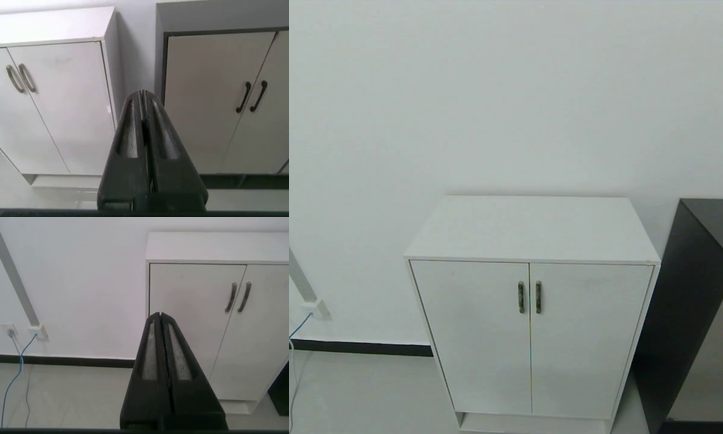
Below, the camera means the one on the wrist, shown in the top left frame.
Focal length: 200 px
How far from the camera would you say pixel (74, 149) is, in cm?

95.4 cm

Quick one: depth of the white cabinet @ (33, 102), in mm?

733 mm

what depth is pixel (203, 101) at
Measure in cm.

76.8 cm

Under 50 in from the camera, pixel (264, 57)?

Yes

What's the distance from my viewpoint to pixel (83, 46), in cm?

55.4 cm

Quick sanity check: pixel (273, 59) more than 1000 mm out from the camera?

No

